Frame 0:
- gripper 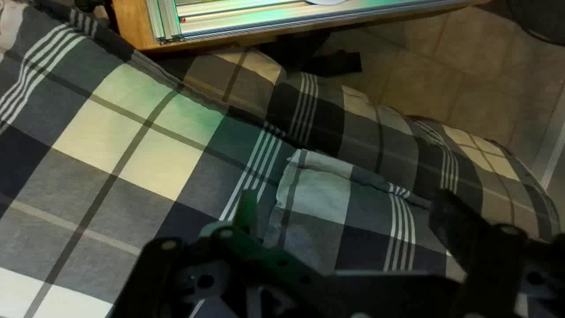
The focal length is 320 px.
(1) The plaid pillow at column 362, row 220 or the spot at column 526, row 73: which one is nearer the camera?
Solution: The plaid pillow at column 362, row 220
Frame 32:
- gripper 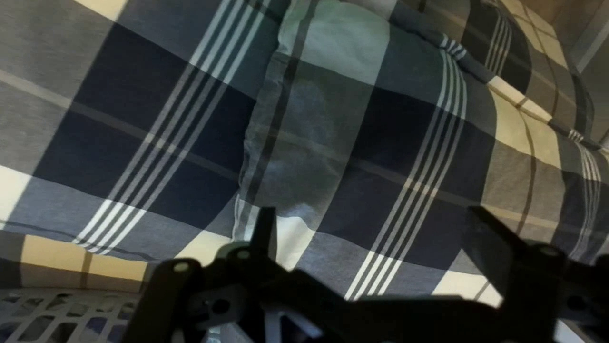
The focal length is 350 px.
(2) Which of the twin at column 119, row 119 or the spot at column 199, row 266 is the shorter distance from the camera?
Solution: The spot at column 199, row 266
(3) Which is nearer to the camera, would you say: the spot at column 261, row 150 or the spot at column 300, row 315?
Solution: The spot at column 300, row 315
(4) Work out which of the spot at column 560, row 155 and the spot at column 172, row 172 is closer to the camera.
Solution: The spot at column 172, row 172
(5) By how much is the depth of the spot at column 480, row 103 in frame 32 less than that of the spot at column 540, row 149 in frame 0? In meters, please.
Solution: 0.942 m
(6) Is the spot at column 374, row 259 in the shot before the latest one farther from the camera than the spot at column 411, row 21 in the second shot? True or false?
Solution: True
